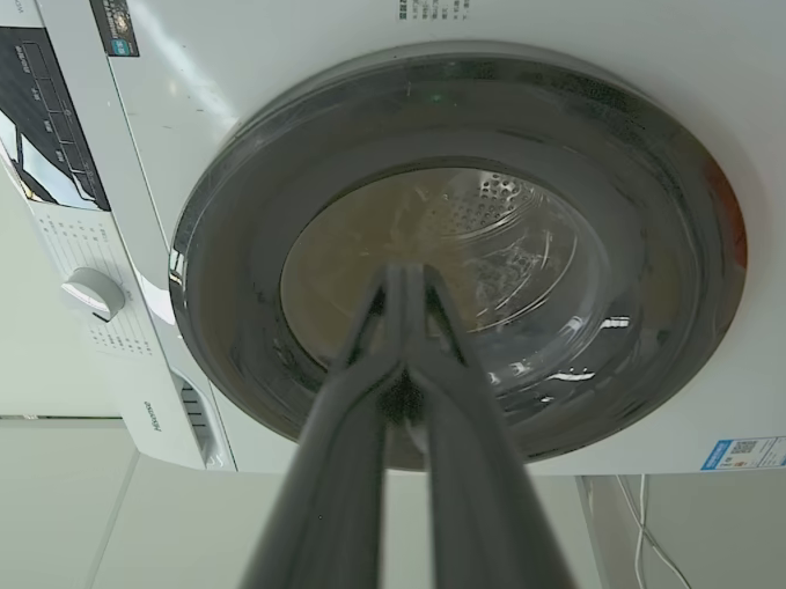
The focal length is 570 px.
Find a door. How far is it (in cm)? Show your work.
Pixel: (656, 220)
Edge pixels: (177, 225), (743, 273)
Size in the image = √((743 - 177)² + (273 - 225)²) = 568 px
Physical size ≈ 45.1 cm
Depth = focal length · physical size / size in the image = 570 · 45.1 / 568 = 45.3 cm
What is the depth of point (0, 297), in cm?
127.7
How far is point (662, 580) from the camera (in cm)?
115.6
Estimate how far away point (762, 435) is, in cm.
67.7
